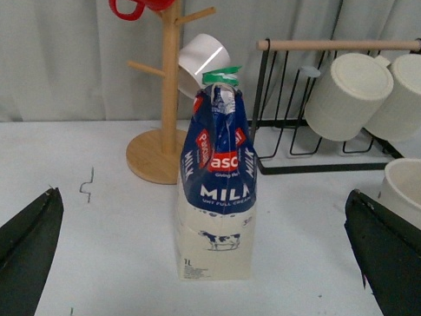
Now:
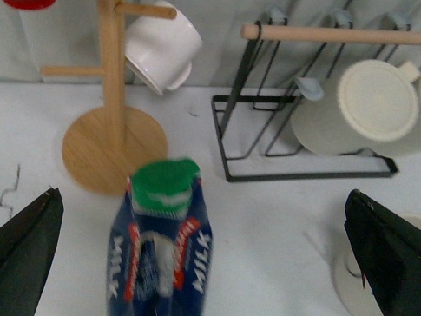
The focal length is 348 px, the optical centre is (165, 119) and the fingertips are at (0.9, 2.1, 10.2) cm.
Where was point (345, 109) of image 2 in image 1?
[338, 82]
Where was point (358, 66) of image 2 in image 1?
[343, 56]
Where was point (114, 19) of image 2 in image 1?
[173, 31]
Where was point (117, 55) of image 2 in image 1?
[174, 60]
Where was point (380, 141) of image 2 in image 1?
[370, 100]
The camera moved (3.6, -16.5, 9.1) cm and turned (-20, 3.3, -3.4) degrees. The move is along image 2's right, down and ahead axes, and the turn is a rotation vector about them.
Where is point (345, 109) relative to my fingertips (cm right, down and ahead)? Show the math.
In image 1: (338, 82)
Lens distortion: small
Corrected for the turn = (338, 82) rotated by (20, -3.3, 3.4) degrees = (335, -37)
Shift in y = -37 - 109 = -146 px
Pixels from centre = -37 - 119 = -156 px
Depth = (focal length · move down - pixels from centre · move ahead) / shift = (348 · (-16.5) - (-156) · 9.1) / (-146) = (-5742 - (-1419.6)) / (-146) = -4322.4 / (-146) = 29.6 cm
Right of the camera = (x - centre x) · depth / focal length = (345 - 165) · 29.6 / 348 = 15.3 cm
Down from the camera = (y - centre y) · depth / focal length = (109 - 119) · 29.6 / 348 = -0.9 cm
Offset = (right, down, depth) - fingertips = (15.3, -0.9, 29.6) - (0.9, 2.1, 10.2) = (14.4, -3.0, 19.4) cm
Is that point where the fingertips would close? no
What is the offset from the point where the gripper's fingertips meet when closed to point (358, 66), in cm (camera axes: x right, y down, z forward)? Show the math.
In image 1: (343, 56)
Lens distortion: small
Corrected for the turn = (343, 56) rotated by (20, -3.3, 3.4) degrees = (347, -68)
Shift in y = -68 - 66 = -134 px
Pixels from centre = -68 - 119 = -187 px
Depth = (focal length · move down - pixels from centre · move ahead) / shift = (348 · (-16.5) - (-187) · 9.1) / (-134) = (-5742 - (-1701.7)) / (-134) = -4040.3 / (-134) = 30.2 cm
Right of the camera ≈ 17.0 cm
Down from the camera ≈ -4.6 cm
Offset = (right, down, depth) - fingertips = (17.0, -4.6, 30.2) - (0.9, 2.1, 10.2) = (16.1, -6.7, 20.0) cm
Is that point where the fingertips would close? no
